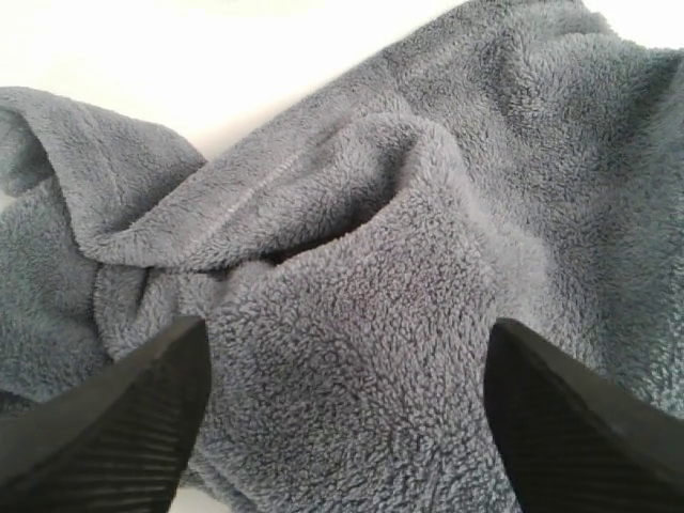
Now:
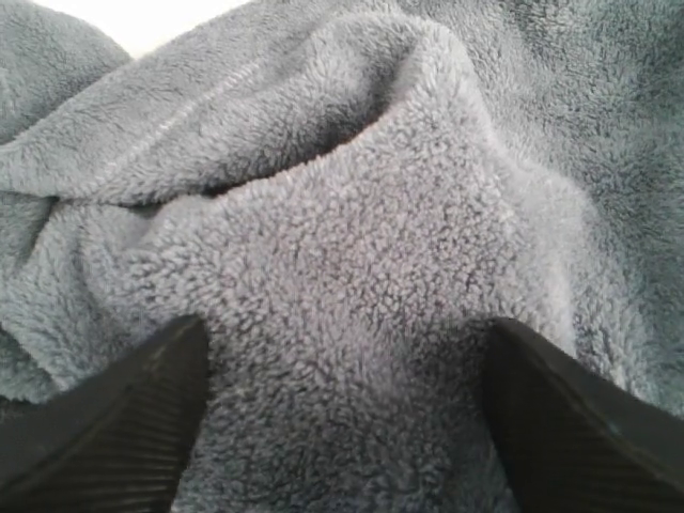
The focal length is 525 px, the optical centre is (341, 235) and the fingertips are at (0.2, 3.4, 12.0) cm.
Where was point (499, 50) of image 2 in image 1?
[486, 132]
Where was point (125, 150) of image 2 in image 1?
[205, 230]
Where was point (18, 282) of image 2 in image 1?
[133, 333]
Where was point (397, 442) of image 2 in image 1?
[414, 445]
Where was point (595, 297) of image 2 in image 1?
[559, 334]
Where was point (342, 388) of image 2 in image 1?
[366, 406]
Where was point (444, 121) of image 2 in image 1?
[436, 204]
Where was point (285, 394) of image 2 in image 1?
[330, 406]
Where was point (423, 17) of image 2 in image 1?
[423, 113]
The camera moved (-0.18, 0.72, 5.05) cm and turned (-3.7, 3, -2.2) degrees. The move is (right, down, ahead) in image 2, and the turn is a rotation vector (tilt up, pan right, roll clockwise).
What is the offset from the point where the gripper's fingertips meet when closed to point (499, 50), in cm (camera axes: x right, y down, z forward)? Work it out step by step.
In image 1: (486, 132)
Lens distortion: small
With the camera's turn undone = (486, 132) rotated by (3.7, -3, 2.2) degrees = (463, 103)
Disparity in y = 103 - 50 = 53 px
Pixels from centre = 103 - 235 = -132 px
Depth = (focal length * move down - pixels from centre * move ahead) / disparity = (525 * 0.72 - (-132) * 5.05) / 53 = (378 - (-666.6)) / 53 = 1044.6 / 53 = 19.7 cm
Right of the camera = (x - centre x) * depth / focal length = (499 - 341) * 19.7 / 525 = 5.9 cm
Down from the camera = (y - centre y) * depth / focal length = (50 - 235) * 19.7 / 525 = -6.9 cm
From the fingertips = (right, down, depth) - fingertips = (5.9, -6.9, 19.7) - (0.2, 3.4, 12.0) = (5.7, -10.3, 7.7) cm
If I closed now, would that point be between the fingertips? no
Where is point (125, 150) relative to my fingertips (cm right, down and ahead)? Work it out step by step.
In image 1: (205, 230)
Lens distortion: small
With the camera's turn undone = (205, 230) rotated by (3.7, -3, 2.2) degrees = (176, 190)
Disparity in x = 176 - 125 = 51 px
Pixels from centre = 176 - 341 = -165 px
Depth = (focal length * move right - pixels from centre * move ahead) / disparity = (525 * (-0.18) - (-165) * 5.05) / 51 = (-94.5 - (-833.25)) / 51 = 738.75 / 51 = 14.5 cm
Right of the camera = (x - centre x) * depth / focal length = (125 - 341) * 14.5 / 525 = -6.0 cm
Down from the camera = (y - centre y) * depth / focal length = (150 - 235) * 14.5 / 525 = -2.3 cm
From the fingertips = (right, down, depth) - fingertips = (-6.0, -2.3, 14.5) - (0.2, 3.4, 12.0) = (-6.2, -5.7, 2.5) cm
If I closed now, would that point be between the fingertips? no
